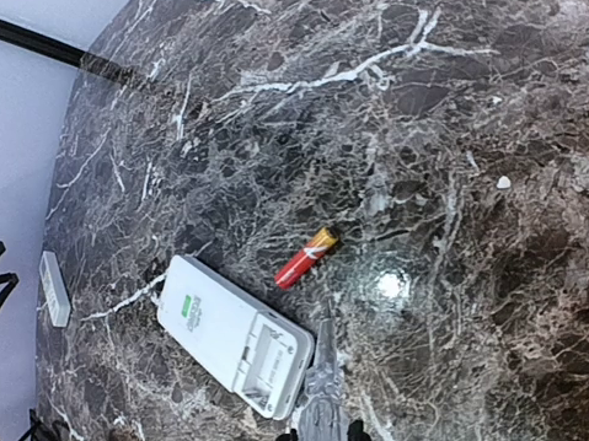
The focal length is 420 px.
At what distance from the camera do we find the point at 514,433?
0.14 metres

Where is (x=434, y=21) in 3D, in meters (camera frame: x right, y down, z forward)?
(0.075, -0.110, 0.204)

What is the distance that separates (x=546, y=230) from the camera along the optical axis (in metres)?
0.15

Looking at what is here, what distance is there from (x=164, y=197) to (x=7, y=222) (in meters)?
0.51

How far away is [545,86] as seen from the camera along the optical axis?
0.517 ft

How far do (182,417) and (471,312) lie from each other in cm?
22.9

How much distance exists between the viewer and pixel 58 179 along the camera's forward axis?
65.9 centimetres

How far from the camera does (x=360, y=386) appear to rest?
0.634 ft

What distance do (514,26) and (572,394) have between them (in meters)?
0.17

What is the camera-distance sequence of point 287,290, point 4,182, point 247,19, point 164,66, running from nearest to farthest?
point 287,290 → point 247,19 → point 164,66 → point 4,182

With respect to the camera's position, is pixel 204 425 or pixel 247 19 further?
pixel 247 19

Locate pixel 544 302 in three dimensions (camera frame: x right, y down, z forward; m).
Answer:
(0.098, 0.032, 0.143)

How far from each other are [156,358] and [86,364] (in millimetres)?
178

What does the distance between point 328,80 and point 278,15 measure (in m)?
0.10

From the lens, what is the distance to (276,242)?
0.828 feet

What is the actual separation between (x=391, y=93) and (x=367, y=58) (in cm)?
3.4

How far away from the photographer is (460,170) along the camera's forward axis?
0.591 feet

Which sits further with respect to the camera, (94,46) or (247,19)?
(94,46)

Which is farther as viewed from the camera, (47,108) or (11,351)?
(47,108)

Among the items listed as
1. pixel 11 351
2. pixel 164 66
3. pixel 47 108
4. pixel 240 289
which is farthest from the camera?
pixel 47 108

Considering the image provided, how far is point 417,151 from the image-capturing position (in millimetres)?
198

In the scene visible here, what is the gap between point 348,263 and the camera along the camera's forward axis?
21.3 centimetres

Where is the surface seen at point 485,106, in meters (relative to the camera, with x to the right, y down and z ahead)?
(0.088, -0.054, 0.177)
